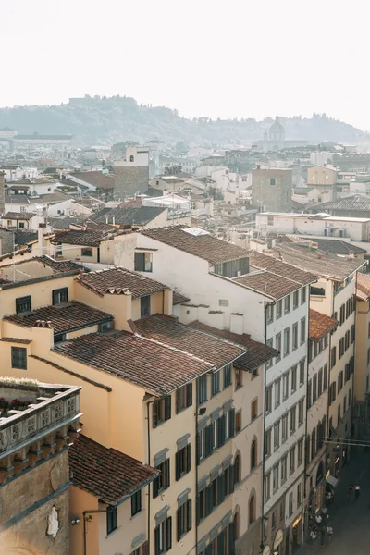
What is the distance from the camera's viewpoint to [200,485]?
3180 centimetres

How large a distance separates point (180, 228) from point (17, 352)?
624 inches

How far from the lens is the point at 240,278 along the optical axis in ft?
129

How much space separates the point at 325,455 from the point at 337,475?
3.40 m

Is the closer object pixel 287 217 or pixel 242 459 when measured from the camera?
pixel 242 459

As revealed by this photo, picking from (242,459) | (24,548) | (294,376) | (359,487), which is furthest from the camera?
(359,487)

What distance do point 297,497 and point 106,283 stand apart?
17.8m

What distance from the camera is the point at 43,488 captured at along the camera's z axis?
21.4 meters

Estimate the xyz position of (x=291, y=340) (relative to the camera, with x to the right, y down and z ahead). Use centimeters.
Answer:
(451, 268, 4256)

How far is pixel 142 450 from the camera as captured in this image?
2694 centimetres

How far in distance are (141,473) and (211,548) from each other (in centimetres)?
817

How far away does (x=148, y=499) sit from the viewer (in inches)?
1084

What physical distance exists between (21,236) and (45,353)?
99.3 ft

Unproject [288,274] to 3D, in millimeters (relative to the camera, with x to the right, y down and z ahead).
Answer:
(4463, -140, 43625)

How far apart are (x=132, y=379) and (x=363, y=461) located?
34.0 m

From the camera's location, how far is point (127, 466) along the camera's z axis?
26359mm

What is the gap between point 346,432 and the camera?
57688 mm

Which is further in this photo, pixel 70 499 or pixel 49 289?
pixel 49 289

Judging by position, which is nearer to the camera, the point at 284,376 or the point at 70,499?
the point at 70,499

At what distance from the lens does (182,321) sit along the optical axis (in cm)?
3800

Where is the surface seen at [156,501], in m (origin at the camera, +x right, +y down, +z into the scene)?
(-0.79, 6.29, 28.28)

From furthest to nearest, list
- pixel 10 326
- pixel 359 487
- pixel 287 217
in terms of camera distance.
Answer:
pixel 287 217
pixel 359 487
pixel 10 326

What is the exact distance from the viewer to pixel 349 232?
73.8 meters
